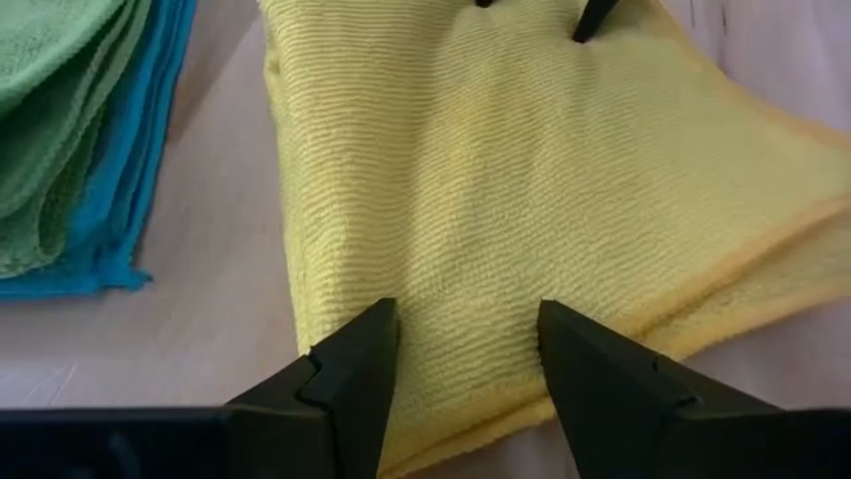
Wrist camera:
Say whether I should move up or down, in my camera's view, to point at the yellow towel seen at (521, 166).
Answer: Should be up.
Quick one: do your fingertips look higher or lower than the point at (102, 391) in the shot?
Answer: In the shot, the fingertips appear higher than the point at (102, 391).
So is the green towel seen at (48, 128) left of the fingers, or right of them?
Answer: Going by the photo, left.
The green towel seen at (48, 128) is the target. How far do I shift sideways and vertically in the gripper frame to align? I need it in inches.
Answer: The gripper should go 4.1 inches to the left and 1.8 inches up.
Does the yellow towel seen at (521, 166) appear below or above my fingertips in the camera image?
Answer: In the camera image, the yellow towel seen at (521, 166) is above the fingertips.
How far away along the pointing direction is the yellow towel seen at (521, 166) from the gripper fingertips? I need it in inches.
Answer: Approximately 1.2 inches.
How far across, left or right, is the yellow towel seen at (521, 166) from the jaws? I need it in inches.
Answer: Maybe 0.7 inches to the right.
